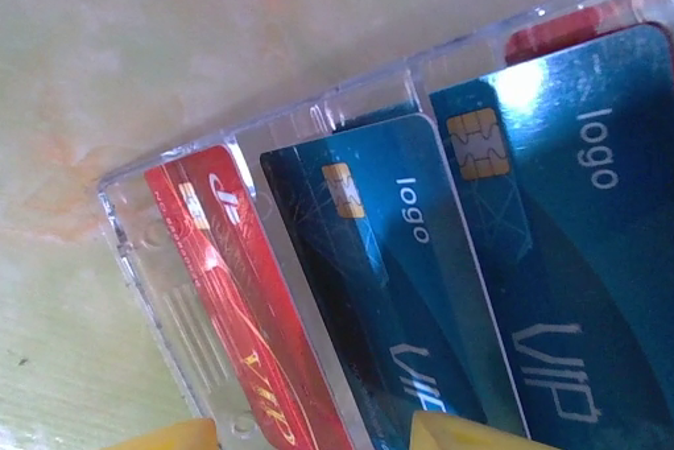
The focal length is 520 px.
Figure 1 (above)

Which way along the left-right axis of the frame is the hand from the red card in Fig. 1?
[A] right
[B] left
A

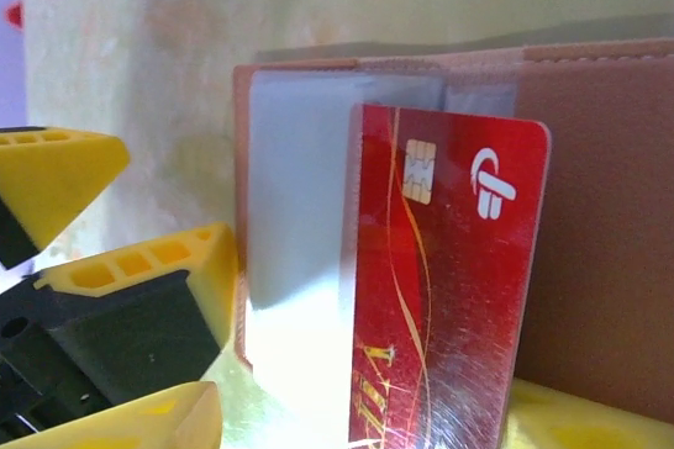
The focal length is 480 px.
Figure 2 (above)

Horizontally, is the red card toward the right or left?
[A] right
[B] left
A

